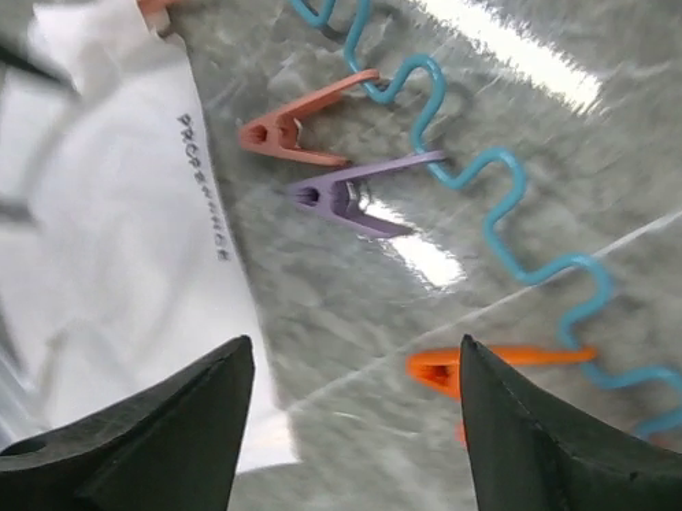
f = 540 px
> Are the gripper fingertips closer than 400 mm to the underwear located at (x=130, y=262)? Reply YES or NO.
YES
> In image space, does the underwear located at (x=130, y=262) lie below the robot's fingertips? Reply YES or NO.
NO
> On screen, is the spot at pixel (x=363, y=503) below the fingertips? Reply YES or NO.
YES
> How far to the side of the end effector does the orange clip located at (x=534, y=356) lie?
2.7 in to the right
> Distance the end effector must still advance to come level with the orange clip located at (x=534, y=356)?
approx. 1.3 in
